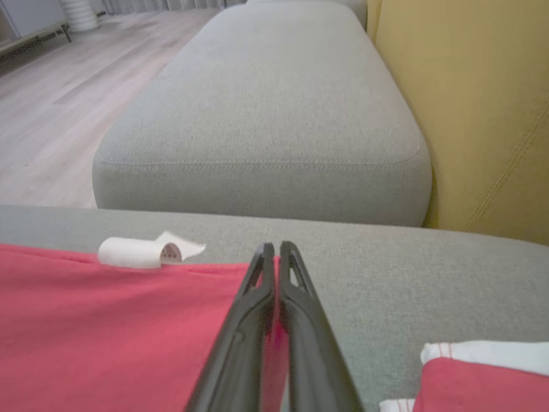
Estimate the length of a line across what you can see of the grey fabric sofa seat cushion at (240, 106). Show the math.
Physical size ~ 49.4 cm
Edges: (135, 100), (412, 116)
Size in the image = sqrt((412 - 135)**2 + (116 - 100)**2) = 277 px
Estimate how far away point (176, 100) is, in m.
0.492
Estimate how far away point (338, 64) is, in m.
0.574
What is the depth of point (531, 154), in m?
0.290
